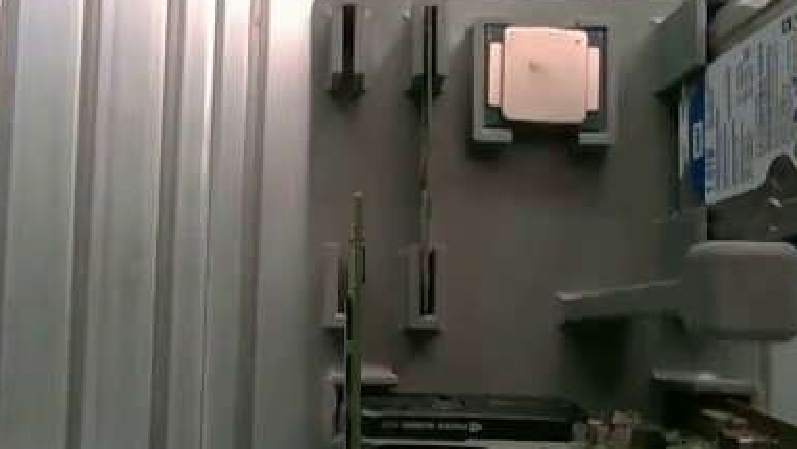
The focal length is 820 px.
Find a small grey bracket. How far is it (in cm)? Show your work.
Pixel: (349, 19)
Edge pixels: (345, 99), (350, 3)
Size in pixels = sqrt((350 - 345)^2 + (99 - 3)^2) = 96 px
Real size: about 4.2 cm
Distance from the camera = focal length * real size / size in pixels = 820 * 4.2 / 96 = 35.9 cm
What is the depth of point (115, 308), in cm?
38.1
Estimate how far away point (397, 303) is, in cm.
37.4
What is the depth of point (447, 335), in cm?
37.3
